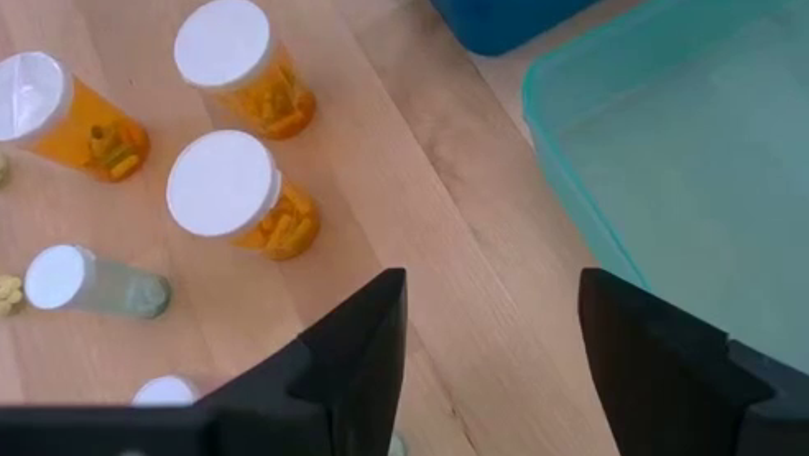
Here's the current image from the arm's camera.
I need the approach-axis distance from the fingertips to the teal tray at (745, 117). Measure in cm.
About 15.4 cm.
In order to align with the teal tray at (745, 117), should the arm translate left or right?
Right, that's it.
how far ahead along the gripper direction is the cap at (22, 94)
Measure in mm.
135 mm or so.
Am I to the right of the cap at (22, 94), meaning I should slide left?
yes
